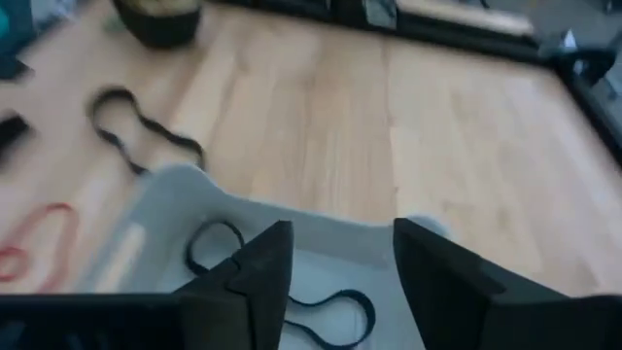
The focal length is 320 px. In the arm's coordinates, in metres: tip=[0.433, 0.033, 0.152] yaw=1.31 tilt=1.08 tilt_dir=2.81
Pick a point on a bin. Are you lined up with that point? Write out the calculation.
Bin: pixel (159, 210)
Where the gripper would land if lowered straight down: (297, 337)
Gap right in the picture ≈ -0.095 m
Gap up in the picture ≈ 0.055 m
Picture right, in the arm's axes = (cos(yaw), sin(yaw)) = (cos(1.31), sin(1.31)) = (0.258, 0.966)
Picture up, in the arm's axes = (-sin(yaw), cos(yaw)) = (-0.966, 0.258)
Move = gap right · picture right + gap up · picture up = -0.095 · (0.258, 0.966) + 0.055 · (-0.966, 0.258) = (-0.078, -0.078) m
New position = tip + move = (0.433, 0.033) + (-0.078, -0.078) = (0.355, -0.045) m
Length of the move = √((-0.078)² + (-0.078)²) = 0.110 m
Lined up (within 0.02 m)? 0.110 ≥ 0.02, so no
